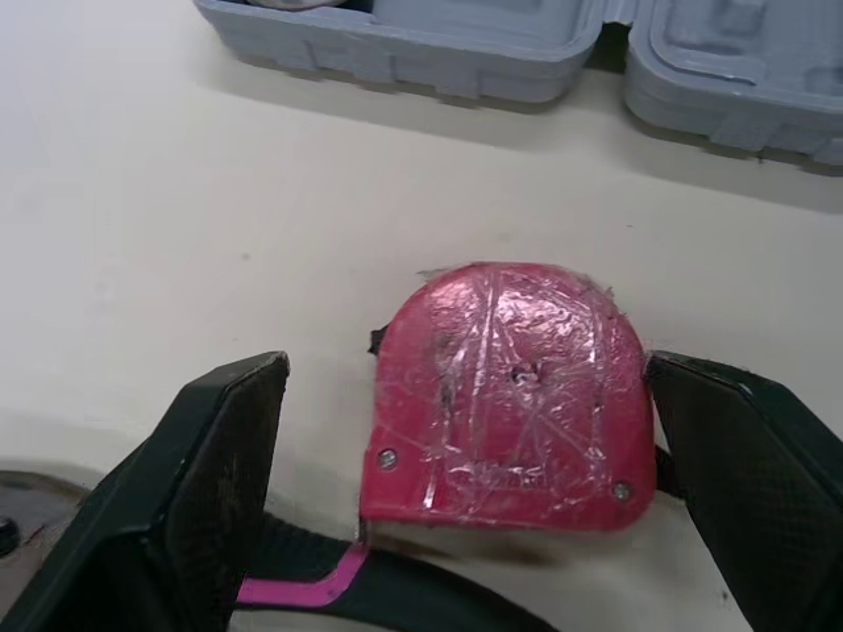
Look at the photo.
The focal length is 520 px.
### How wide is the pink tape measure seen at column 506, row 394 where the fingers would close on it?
5.3 cm

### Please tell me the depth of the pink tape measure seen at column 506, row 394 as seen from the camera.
9.9 cm

